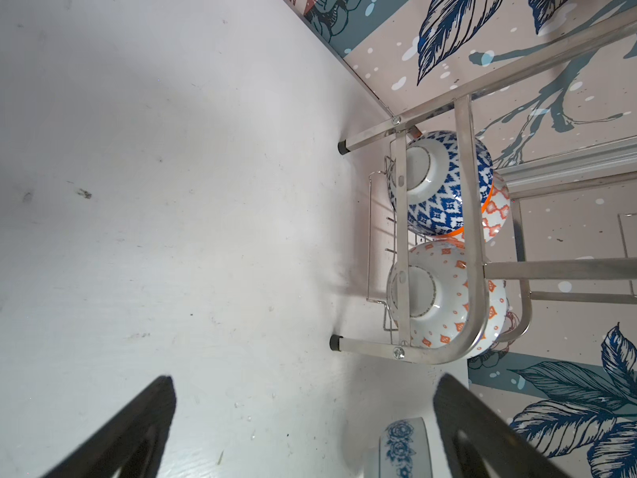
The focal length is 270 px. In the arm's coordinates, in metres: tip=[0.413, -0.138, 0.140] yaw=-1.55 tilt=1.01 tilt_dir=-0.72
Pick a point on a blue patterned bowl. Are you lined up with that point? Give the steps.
Blue patterned bowl: at (436, 214)
Spot straight below the gripper: (162, 345)
Error right in the image ≈ 0.221 m
Error up in the image ≈ 0.105 m
Image right, in the arm's axes = (cos(yaw), sin(yaw)) = (cos(-1.55), sin(-1.55)) = (0.021, -1.000)
Image up, in the arm's axes = (-sin(yaw), cos(yaw)) = (1.000, 0.021)
Move = error right * image right + error up * image up = 0.221 * (0.021, -1.000) + 0.105 * (1.000, 0.021) = (0.110, -0.219) m
New position = tip + move = (0.413, -0.138) + (0.110, -0.219) = (0.523, -0.357) m
Distance to move = sqrt(0.110^2 + (-0.219)^2) = 0.245 m
Lined up (within 0.02 m)? 0.245 >= 0.02, so no
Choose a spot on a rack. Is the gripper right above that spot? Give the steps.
Rack: at (560, 271)
Spot straight below the gripper: (162, 345)
Error right in the image ≈ 0.175 m
Error up in the image ≈ 0.042 m
Image right, in the arm's axes = (cos(yaw), sin(yaw)) = (cos(-1.55), sin(-1.55)) = (0.021, -1.000)
Image up, in the arm's axes = (-sin(yaw), cos(yaw)) = (1.000, 0.021)
Move = error right * image right + error up * image up = 0.175 * (0.021, -1.000) + 0.042 * (1.000, 0.021) = (0.046, -0.174) m
New position = tip + move = (0.413, -0.138) + (0.046, -0.174) = (0.459, -0.312) m
Distance to move = sqrt(0.046^2 + (-0.174)^2) = 0.180 m
Lined up (within 0.02 m)? 0.180 >= 0.02, so no
